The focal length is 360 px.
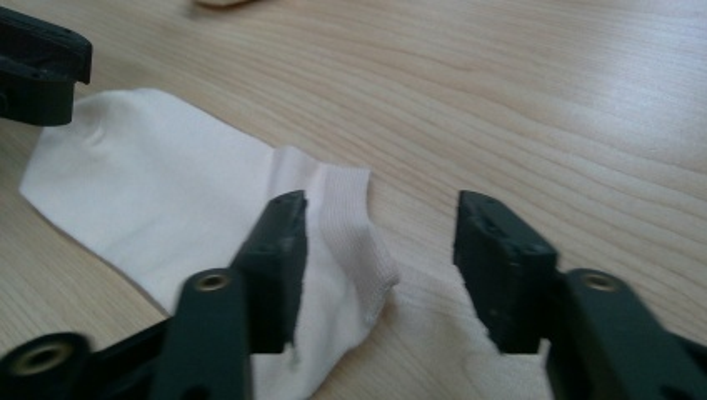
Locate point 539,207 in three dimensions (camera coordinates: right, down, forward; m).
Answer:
(0.074, 0.003, 0.142)

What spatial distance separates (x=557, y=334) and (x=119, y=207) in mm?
171

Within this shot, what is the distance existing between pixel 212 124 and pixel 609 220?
0.175 metres

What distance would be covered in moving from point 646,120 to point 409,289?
0.132 meters

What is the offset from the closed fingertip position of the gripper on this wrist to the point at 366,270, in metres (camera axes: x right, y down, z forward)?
(-0.005, 0.014, 0.002)

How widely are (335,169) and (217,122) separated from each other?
6.5cm

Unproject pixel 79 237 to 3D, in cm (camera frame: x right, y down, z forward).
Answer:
(-11.8, 1.6, 15.6)

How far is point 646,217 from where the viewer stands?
0.444 feet

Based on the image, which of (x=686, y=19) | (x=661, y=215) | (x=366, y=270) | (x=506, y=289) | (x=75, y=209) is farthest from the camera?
(x=686, y=19)

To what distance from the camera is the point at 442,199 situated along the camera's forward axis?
14.9cm

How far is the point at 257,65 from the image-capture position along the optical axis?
0.208 m

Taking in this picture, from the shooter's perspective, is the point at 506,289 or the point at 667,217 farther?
the point at 667,217

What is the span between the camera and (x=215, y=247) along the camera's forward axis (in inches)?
5.72

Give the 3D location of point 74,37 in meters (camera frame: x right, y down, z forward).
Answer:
(-0.131, -0.077, 0.169)

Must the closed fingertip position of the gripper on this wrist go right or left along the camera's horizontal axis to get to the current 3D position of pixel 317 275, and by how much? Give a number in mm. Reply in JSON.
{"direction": "left", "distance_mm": 20}

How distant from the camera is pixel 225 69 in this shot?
0.688 feet

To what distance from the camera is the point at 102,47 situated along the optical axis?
0.236 m

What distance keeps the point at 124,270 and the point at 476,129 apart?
163mm

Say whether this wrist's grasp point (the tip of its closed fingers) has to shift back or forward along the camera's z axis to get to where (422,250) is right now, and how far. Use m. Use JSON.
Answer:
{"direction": "forward", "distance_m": 0.026}

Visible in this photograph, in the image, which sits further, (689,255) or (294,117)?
(294,117)

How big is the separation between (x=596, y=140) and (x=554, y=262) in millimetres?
115

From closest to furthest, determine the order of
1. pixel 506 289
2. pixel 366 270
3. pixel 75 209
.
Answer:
pixel 506 289
pixel 366 270
pixel 75 209

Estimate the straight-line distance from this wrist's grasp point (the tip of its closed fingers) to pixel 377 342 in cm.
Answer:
4.1

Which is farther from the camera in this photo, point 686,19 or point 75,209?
point 686,19

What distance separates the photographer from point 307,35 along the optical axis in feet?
0.716

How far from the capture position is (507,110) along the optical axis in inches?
6.71

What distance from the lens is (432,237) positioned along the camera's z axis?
14.1 centimetres
